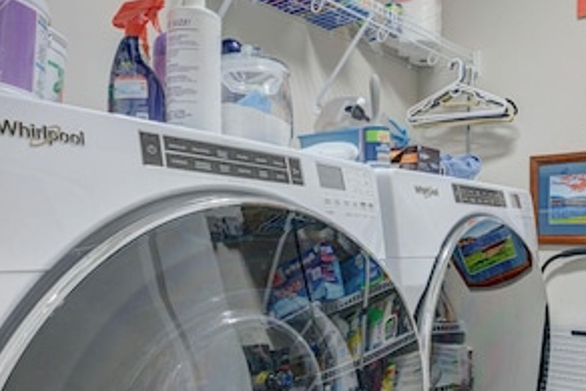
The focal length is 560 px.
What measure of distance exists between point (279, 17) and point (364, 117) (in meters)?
0.49

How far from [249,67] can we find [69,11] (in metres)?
0.51

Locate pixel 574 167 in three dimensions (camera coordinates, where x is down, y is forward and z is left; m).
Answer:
(-0.10, 1.88, -1.01)

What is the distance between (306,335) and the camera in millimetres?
845

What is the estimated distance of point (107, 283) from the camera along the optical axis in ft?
2.16

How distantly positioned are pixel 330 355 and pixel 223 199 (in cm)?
30

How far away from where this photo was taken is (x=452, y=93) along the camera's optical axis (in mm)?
2077

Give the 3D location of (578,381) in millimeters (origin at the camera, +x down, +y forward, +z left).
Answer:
(633, 1722, -968)

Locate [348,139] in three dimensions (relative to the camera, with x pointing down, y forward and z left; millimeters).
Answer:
(-131, 1358, -139)

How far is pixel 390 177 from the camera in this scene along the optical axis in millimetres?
1049

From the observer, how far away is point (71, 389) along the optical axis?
63 cm

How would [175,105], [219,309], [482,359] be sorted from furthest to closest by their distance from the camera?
[482,359]
[175,105]
[219,309]

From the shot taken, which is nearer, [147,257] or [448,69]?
[147,257]

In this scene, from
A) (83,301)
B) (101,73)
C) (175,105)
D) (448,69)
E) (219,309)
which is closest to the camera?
(83,301)

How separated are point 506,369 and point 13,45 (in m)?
1.13

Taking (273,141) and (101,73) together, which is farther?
(101,73)

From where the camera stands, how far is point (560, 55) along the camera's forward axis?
1.96 meters

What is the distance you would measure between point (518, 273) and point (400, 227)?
475 mm

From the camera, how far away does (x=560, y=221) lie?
1.90 metres

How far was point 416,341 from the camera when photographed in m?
0.96

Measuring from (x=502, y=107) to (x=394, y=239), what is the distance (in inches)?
46.6

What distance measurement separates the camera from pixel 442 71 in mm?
2368

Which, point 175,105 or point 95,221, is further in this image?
point 175,105
